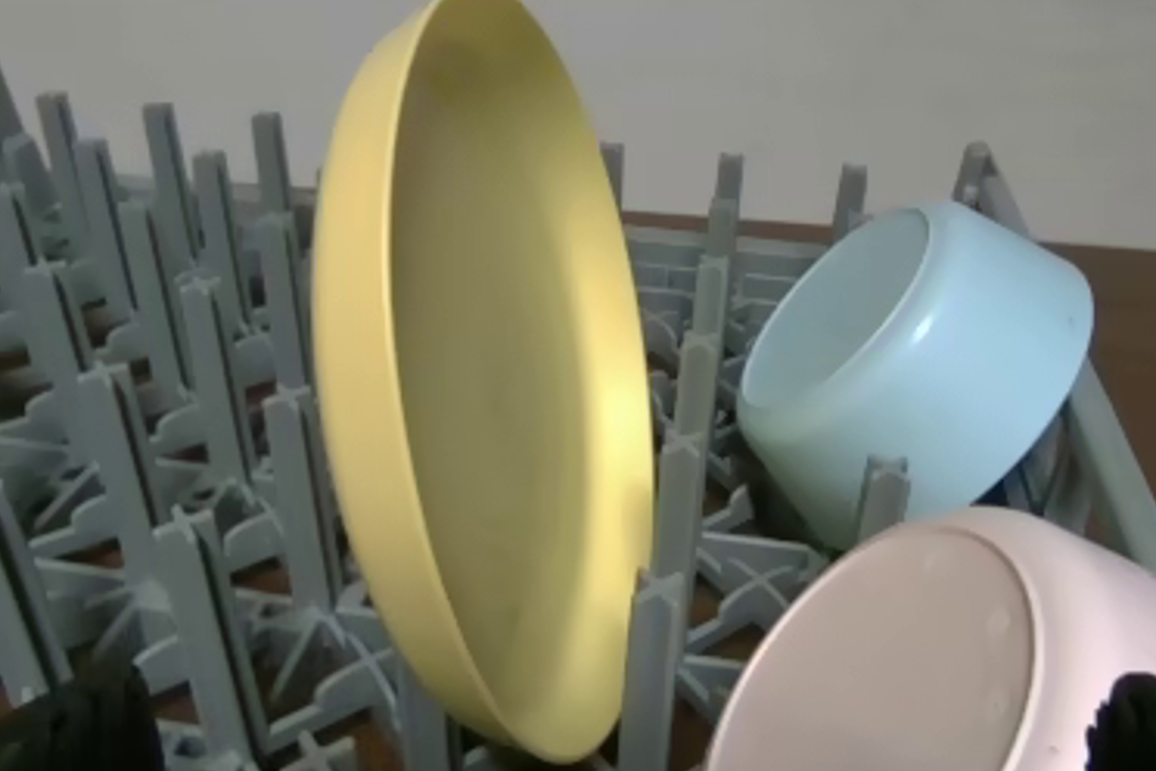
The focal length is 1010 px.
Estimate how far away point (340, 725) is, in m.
0.279
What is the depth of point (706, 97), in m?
0.591
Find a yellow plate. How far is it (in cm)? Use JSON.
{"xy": [473, 287], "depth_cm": 26.2}
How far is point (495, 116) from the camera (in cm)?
27.3
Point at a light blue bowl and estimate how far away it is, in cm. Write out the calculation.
Location: (915, 362)
Edges: (788, 492), (1036, 243)
Size in pixels = √((1036 − 788)² + (492 − 243)²) = 351 px
Actual size ≈ 10.4 cm
Distance = focal length × actual size ÷ size in pixels = 1010 × 10.4 ÷ 351 = 29.9 cm
